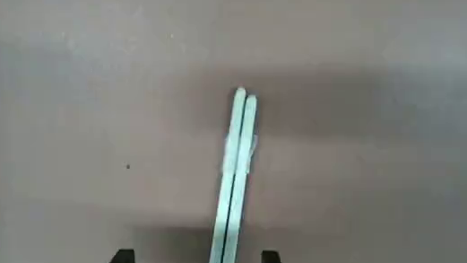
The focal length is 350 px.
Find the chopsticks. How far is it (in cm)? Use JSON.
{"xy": [229, 220], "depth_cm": 17.8}
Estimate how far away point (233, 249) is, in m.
0.181
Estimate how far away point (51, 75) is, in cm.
17.2
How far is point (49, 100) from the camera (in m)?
0.174
